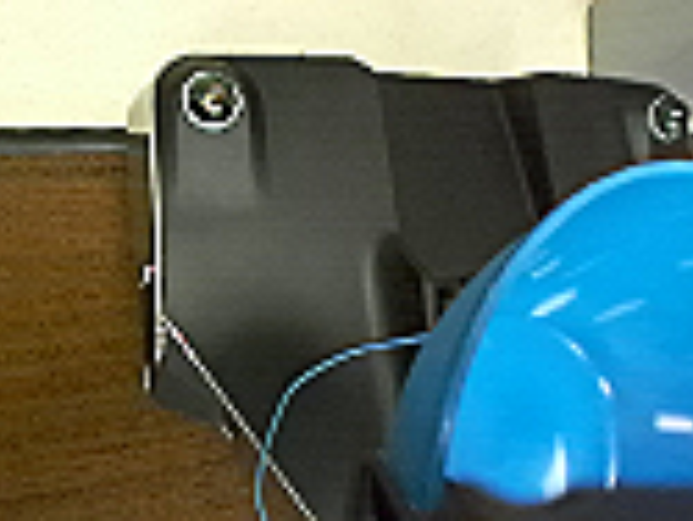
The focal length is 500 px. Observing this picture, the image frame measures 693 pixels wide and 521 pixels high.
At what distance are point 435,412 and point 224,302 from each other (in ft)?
0.959

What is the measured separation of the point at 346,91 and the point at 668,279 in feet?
1.233

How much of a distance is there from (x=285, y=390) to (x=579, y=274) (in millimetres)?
286

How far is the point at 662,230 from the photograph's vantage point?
175 millimetres

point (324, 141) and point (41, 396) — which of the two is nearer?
point (324, 141)

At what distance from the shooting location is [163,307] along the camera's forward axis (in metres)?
0.402

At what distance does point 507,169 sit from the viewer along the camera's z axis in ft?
1.966

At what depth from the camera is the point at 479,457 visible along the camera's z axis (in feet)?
0.594

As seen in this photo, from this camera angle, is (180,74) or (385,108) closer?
(180,74)

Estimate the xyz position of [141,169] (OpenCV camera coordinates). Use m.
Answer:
(-0.193, -0.086, 0.457)

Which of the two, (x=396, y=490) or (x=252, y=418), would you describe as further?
(x=252, y=418)

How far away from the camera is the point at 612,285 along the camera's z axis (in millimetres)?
184

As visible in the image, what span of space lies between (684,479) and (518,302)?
3.24 inches

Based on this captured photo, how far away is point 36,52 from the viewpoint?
0.653m

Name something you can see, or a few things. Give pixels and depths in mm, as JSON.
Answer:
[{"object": "blue bowl", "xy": [612, 346], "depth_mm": 195}]

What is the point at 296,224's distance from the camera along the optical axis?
0.455 m

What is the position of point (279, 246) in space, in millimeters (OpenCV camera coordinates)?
(-60, -12, 446)

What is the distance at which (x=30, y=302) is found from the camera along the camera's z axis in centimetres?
62.6
